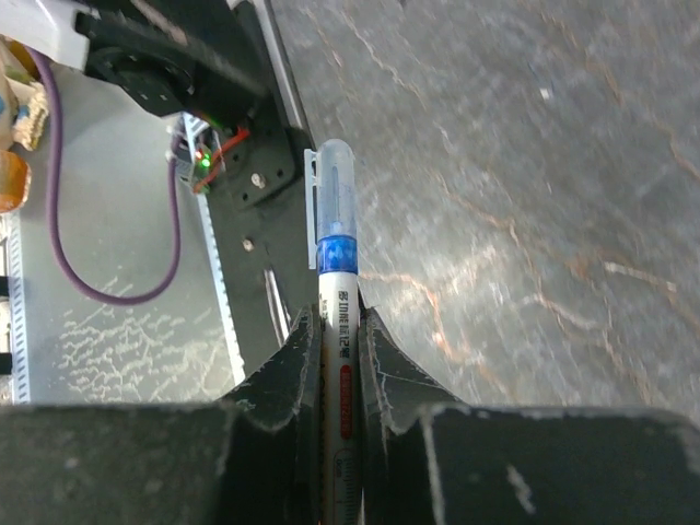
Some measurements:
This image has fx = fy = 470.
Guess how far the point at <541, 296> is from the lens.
About 26.7 centimeters.
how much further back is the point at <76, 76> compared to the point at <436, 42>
About 28.3 centimeters.
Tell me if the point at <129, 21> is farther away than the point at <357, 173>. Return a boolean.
False
